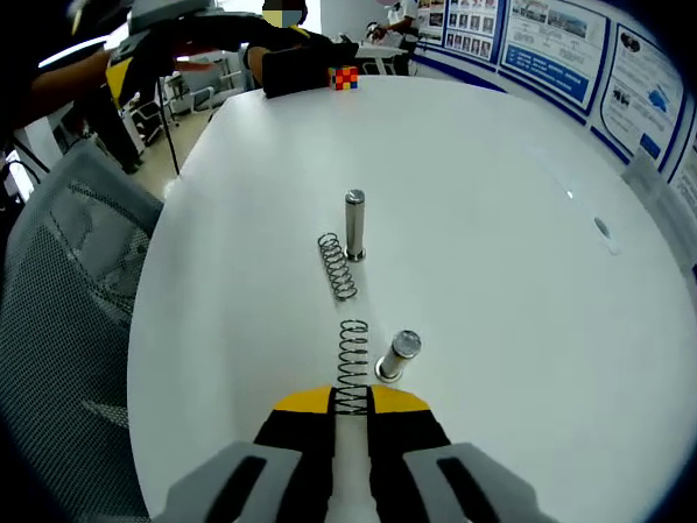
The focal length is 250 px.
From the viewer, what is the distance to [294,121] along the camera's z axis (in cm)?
35.3

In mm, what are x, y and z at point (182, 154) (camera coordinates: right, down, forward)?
(-1760, -1158, 1998)

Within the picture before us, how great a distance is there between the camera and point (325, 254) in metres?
0.18

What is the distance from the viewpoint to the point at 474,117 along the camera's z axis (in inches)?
15.57

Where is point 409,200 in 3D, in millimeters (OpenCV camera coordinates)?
(58, -58, 225)

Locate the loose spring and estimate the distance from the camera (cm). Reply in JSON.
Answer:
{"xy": [338, 267], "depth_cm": 17.7}

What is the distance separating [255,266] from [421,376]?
14.4cm

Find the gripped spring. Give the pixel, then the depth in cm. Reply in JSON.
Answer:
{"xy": [351, 361], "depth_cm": 14.0}

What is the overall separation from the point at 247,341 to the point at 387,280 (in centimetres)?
10.6

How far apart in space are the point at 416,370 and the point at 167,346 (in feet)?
0.59

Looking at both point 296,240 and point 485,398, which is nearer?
point 485,398

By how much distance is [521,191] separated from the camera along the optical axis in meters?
0.24

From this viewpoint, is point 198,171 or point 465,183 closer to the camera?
point 465,183

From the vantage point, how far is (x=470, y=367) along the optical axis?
13.4 cm

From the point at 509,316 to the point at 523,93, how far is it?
2.70 m

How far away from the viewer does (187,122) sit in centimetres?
271.3

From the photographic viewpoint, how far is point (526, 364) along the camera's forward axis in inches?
5.13

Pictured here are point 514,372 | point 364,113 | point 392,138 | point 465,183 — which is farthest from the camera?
point 364,113

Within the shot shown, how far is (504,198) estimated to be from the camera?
0.765 feet
